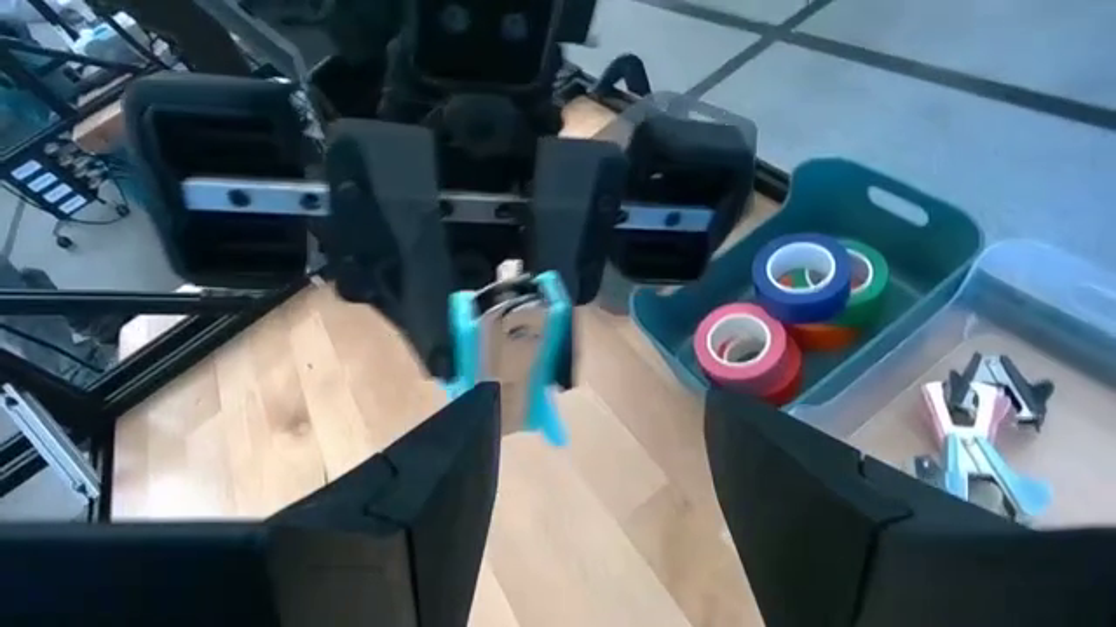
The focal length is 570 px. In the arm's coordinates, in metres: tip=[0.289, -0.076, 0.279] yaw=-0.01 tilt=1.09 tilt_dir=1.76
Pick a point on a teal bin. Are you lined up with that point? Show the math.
Teal bin: pixel (907, 218)
Where the gripper would land if it went straight down: below the picture
Error right in the picture: about 0.160 m
Error up in the picture: about 0.248 m
Picture right, in the arm's axes = (cos(yaw), sin(yaw)) = (cos(-0.01), sin(-0.01)) = (1.000, -0.010)
Picture up, in the arm's axes = (-sin(yaw), cos(yaw)) = (0.010, 1.000)
Move = error right * picture right + error up * picture up = 0.160 * (1.000, -0.010) + 0.248 * (0.010, 1.000) = (0.162, 0.246) m
New position = tip + move = (0.289, -0.076) + (0.162, 0.246) = (0.451, 0.170) m
Distance to move = sqrt(0.162^2 + 0.246^2) = 0.295 m
Lined up (within 0.02 m)? 0.295 >= 0.02, so no
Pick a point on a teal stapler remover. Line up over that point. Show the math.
Teal stapler remover: pixel (504, 342)
Where the gripper would land if it went straight down: below the picture
Error right in the picture: about -0.019 m
Error up in the picture: about 0.015 m
Picture right, in the arm's axes = (cos(yaw), sin(yaw)) = (cos(-0.01), sin(-0.01)) = (1.000, -0.010)
Picture up, in the arm's axes = (-sin(yaw), cos(yaw)) = (0.010, 1.000)
Move = error right * picture right + error up * picture up = -0.019 * (1.000, -0.010) + 0.015 * (0.010, 1.000) = (-0.019, 0.015) m
New position = tip + move = (0.289, -0.076) + (-0.019, 0.015) = (0.270, -0.061) m
Distance to move = sqrt((-0.019)^2 + 0.015^2) = 0.024 m
Already lined up (within 0.02 m)? 0.024 >= 0.02, so no
